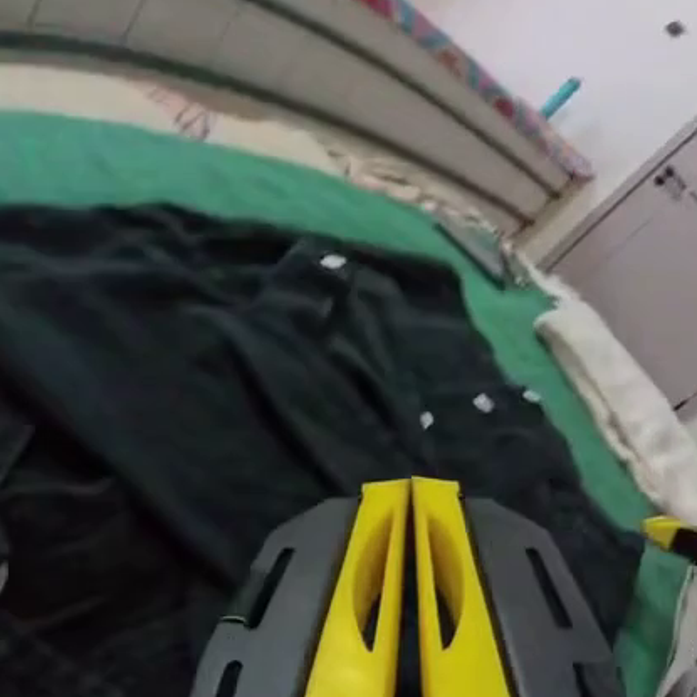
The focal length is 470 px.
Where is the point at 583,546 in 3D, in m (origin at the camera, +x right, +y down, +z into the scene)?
(0.243, 0.195, 0.414)

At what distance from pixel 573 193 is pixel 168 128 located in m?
2.623

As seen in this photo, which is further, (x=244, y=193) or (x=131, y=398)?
(x=244, y=193)

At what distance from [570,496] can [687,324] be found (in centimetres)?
234.6

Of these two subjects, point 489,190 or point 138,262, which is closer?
point 138,262

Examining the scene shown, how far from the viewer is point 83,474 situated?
8.69 inches

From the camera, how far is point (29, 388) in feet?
0.782

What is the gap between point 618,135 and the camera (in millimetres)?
2434

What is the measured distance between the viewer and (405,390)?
0.435 metres

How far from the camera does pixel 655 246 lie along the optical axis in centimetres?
231.6

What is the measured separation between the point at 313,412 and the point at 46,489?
20.1cm

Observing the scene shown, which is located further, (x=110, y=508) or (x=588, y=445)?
(x=588, y=445)

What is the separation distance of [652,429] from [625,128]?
2.396 m

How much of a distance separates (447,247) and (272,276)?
19.70 inches

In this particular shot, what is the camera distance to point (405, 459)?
37.1 centimetres

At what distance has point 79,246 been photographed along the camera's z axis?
13.61 inches

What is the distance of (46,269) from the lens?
1.006ft

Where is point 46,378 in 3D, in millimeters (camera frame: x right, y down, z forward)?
(-175, 7, 250)

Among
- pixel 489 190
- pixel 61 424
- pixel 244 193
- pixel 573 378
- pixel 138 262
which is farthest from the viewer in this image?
pixel 489 190

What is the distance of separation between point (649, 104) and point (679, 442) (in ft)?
7.956

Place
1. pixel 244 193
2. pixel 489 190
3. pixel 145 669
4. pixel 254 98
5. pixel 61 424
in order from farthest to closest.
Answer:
pixel 489 190, pixel 254 98, pixel 244 193, pixel 61 424, pixel 145 669

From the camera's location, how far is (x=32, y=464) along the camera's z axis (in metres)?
0.206

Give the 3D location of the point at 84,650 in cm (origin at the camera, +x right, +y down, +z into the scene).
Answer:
(-12.1, 11.9, 16.0)
